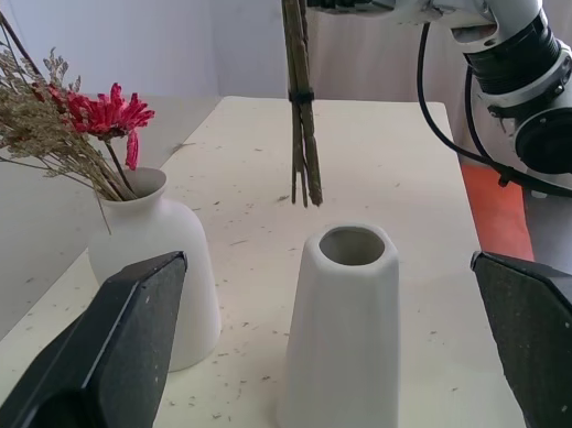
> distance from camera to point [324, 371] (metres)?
0.212
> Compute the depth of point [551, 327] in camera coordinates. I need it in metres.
0.072
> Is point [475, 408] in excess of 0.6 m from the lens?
No.
